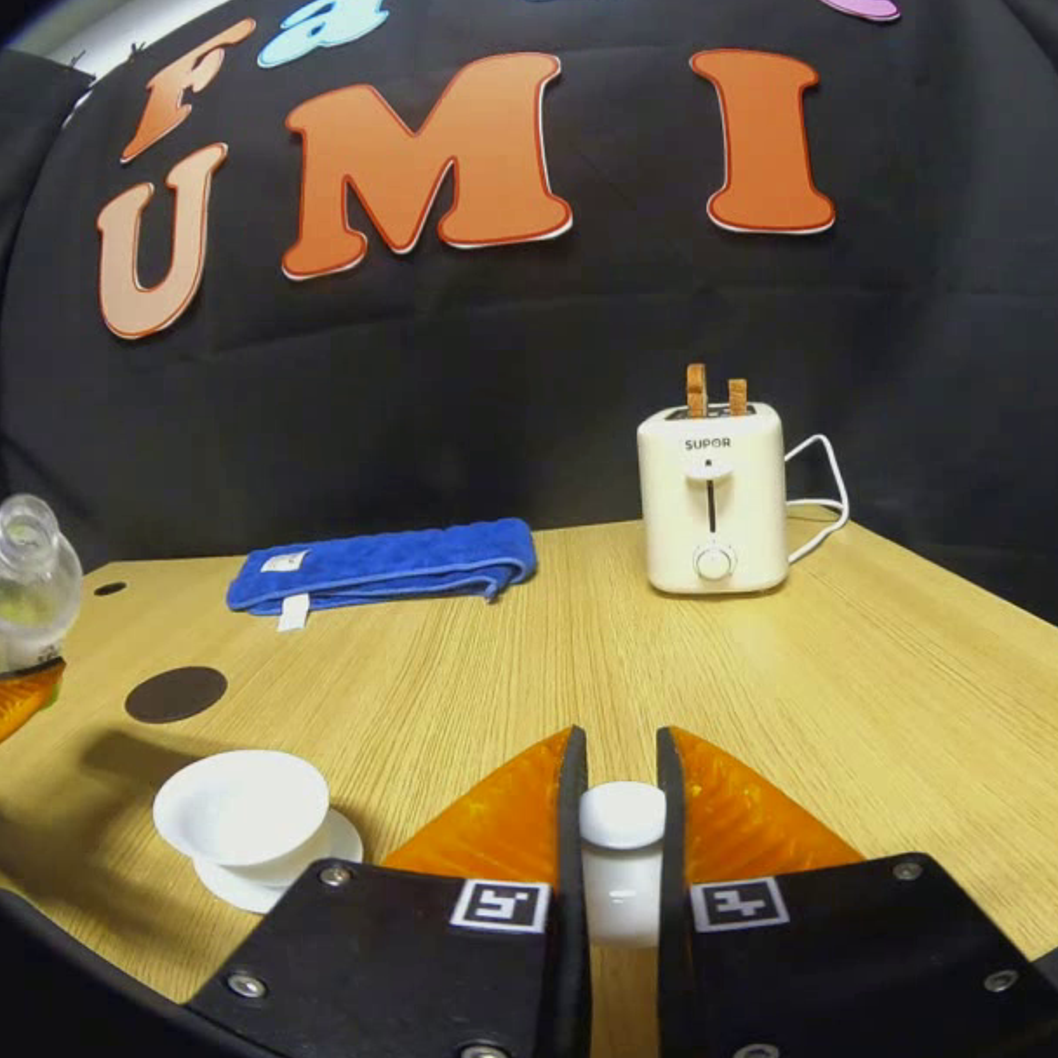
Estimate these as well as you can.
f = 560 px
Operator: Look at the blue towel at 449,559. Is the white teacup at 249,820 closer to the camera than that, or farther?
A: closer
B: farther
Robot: A
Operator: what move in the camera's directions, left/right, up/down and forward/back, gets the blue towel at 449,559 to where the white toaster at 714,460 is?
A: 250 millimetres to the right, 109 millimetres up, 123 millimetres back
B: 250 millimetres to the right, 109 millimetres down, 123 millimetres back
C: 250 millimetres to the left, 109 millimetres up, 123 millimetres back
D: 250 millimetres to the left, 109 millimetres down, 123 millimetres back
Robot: A
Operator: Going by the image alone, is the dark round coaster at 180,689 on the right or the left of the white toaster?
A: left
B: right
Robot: A
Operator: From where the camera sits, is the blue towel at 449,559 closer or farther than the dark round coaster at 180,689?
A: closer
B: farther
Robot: B
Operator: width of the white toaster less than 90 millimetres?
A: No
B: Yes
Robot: A
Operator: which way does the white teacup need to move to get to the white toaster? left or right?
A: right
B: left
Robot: A
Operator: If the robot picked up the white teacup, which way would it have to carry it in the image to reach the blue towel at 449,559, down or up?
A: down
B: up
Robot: B
